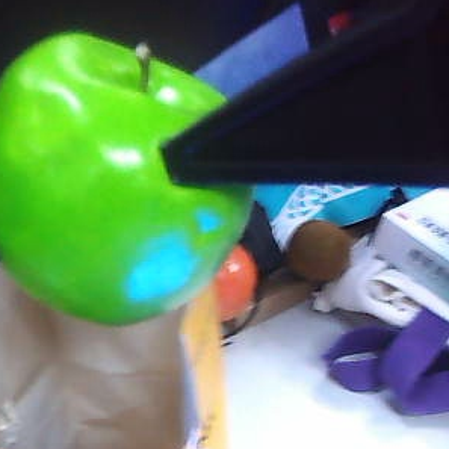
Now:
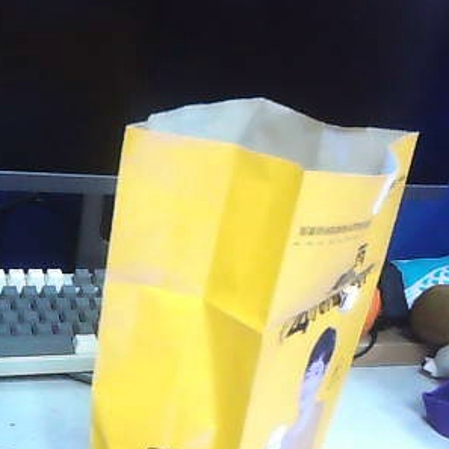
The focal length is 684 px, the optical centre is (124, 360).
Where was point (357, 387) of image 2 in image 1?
[254, 357]
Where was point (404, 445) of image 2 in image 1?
[318, 421]
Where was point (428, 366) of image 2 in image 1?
[317, 304]
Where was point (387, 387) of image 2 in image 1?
[284, 344]
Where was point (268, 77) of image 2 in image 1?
hidden
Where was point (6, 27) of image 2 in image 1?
out of view
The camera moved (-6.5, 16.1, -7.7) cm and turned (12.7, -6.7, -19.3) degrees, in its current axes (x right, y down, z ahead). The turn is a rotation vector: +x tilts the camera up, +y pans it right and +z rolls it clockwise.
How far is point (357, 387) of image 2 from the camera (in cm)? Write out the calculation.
Match in image 1: (254, 357)
Lens distortion: small
Without the rotation = (254, 357) rotated by (-12.7, 6.7, 19.3) degrees = (310, 571)
Parallax in y = 571 - 387 = 184 px
Pixels from centre = 571 - 360 = 211 px
Depth = (focal length * move down - pixels from centre * move ahead) / parallax = (684 * 16.1 - 211 * (-7.7)) / 184 = (11012.4 - (-1624.7)) / 184 = 12637.1 / 184 = 68.7 cm
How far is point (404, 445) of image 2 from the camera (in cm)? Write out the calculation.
Match in image 1: (318, 421)
Lens distortion: small
Without the rotation = (318, 421) rotated by (-12.7, 6.7, 19.3) degrees = (359, 665)
Parallax in y = 665 - 445 = 220 px
Pixels from centre = 665 - 360 = 305 px
Depth = (focal length * move down - pixels from centre * move ahead) / parallax = (684 * 16.1 - 305 * (-7.7)) / 220 = (11012.4 - (-2348.5)) / 220 = 13360.9 / 220 = 60.7 cm
